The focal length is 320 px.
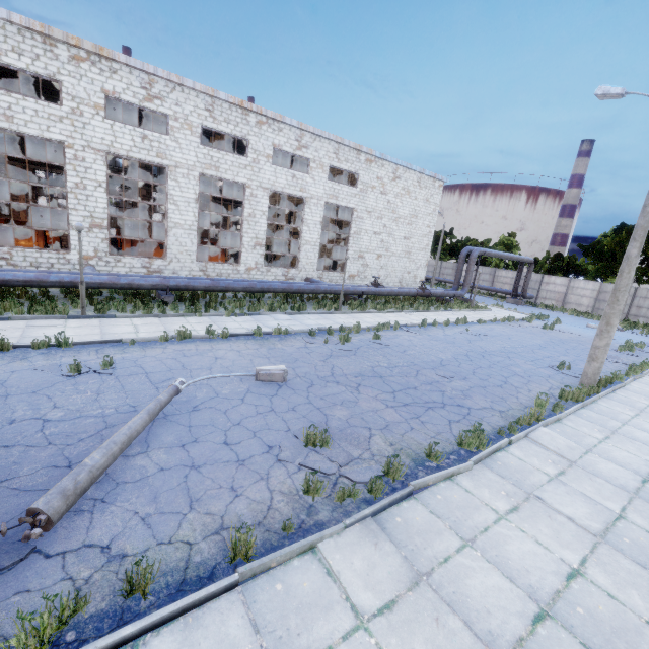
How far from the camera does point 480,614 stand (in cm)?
370

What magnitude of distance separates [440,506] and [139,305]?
46.5ft

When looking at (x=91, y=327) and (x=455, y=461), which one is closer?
(x=455, y=461)

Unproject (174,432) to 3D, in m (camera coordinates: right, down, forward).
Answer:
(-2.86, 2.07, 6.21)

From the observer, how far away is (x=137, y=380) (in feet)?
26.3

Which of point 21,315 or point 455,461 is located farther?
point 21,315

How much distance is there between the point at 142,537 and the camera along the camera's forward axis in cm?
406

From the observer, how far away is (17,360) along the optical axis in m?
8.24

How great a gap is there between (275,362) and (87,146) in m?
15.1

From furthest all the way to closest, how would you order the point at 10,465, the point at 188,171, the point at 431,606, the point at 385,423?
the point at 188,171, the point at 385,423, the point at 10,465, the point at 431,606

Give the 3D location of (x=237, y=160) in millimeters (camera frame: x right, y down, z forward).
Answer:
(-5319, -10046, 19906)

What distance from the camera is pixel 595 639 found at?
3594 mm

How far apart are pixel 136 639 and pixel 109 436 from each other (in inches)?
142

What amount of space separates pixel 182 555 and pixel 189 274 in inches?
726

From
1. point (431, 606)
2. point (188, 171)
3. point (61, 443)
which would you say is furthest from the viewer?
point (188, 171)

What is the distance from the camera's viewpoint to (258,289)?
1812cm

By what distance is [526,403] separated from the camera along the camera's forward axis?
9797 mm

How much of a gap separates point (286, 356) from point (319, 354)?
4.27 feet

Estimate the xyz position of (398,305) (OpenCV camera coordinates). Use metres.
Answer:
(5.26, -1.34, 23.22)

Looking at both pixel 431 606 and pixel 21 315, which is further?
pixel 21 315

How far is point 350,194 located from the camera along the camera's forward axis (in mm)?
25203

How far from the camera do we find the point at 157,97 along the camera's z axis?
55.4ft

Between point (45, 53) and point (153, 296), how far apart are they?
11306 millimetres
